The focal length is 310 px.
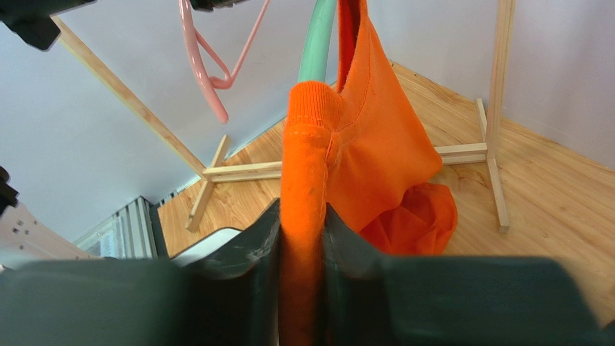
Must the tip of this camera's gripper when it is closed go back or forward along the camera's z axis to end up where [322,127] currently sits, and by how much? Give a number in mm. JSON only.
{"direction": "back", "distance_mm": 30}

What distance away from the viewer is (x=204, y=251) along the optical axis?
1.817ft

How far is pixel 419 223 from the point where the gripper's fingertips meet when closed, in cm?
37.6

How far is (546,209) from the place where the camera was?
45.9cm

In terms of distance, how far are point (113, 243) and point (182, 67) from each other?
0.465 m

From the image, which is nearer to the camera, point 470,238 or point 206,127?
point 470,238

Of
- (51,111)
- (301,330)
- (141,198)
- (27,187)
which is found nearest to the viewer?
(301,330)

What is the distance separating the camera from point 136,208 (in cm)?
81.4

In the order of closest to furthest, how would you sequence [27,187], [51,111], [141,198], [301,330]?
[301,330] < [51,111] < [27,187] < [141,198]

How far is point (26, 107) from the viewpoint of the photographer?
60.9cm

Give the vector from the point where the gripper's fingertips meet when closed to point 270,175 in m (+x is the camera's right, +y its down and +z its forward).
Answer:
(-0.073, -0.009, 0.543)

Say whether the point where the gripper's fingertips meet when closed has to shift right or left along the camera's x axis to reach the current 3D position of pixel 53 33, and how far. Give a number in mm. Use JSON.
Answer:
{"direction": "left", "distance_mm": 177}

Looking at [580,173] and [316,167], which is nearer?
[316,167]

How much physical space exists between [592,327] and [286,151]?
9.7cm

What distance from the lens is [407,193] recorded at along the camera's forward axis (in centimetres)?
51.4

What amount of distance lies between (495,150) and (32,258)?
2.243 ft

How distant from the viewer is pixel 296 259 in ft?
0.349

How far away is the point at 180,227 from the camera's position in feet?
2.350

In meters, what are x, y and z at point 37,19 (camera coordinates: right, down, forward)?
(-0.169, -0.097, 0.195)

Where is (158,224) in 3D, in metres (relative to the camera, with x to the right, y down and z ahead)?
(-0.361, 0.131, 0.767)

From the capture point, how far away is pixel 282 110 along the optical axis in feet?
2.891

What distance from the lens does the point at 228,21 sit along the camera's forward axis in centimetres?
68.8

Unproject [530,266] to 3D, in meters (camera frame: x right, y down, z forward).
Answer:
(0.025, 0.011, 0.034)

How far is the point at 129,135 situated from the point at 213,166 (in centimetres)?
20.7

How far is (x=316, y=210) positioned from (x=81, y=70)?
710mm

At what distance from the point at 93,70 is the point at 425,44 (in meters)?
0.631

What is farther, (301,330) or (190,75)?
(190,75)
